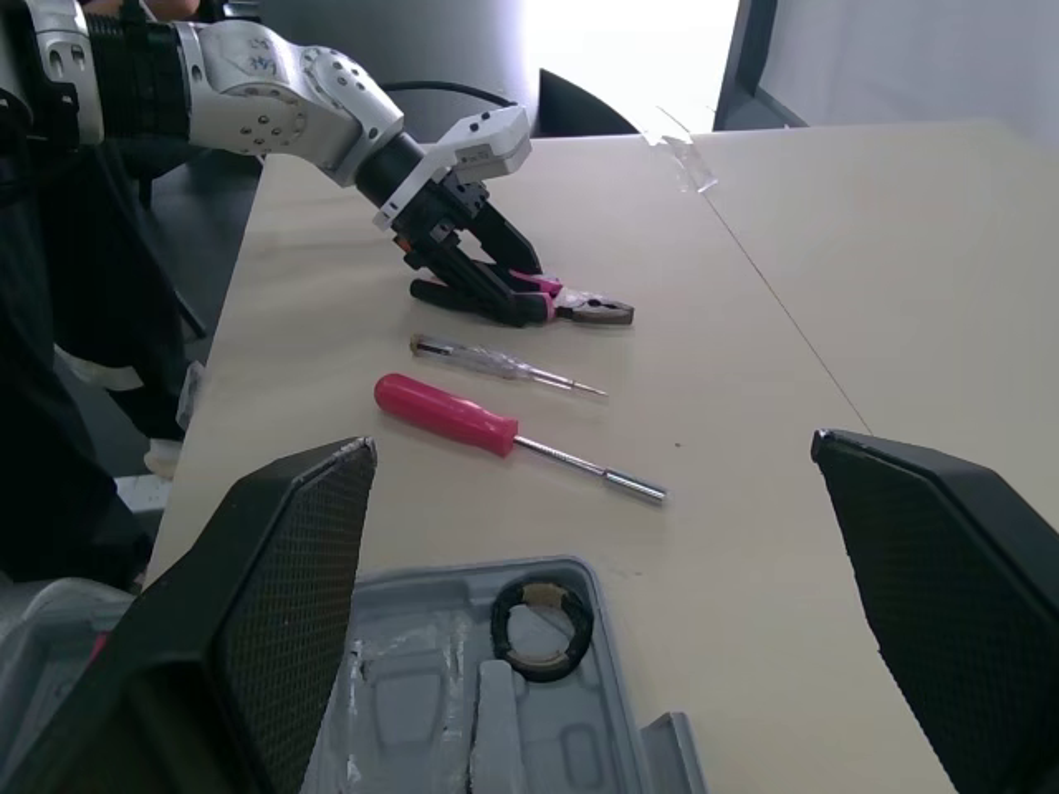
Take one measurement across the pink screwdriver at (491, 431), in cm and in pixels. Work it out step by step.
Physical span ≈ 17.1 cm
Endpoints: (376, 388), (664, 498)
Apparent span = √((664 - 376)² + (498 - 388)²) = 308 px
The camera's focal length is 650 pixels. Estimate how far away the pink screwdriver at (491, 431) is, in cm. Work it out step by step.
Distance = focal length · physical span / apparent span = 650 · 17.1 / 308 = 36.1 cm
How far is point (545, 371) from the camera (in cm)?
41.1
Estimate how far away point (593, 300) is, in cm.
43.7
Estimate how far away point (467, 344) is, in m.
0.43
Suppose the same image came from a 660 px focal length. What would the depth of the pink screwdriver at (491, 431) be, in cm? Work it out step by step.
Distance = focal length · physical span / apparent span = 660 · 17.1 / 308 = 36.6 cm
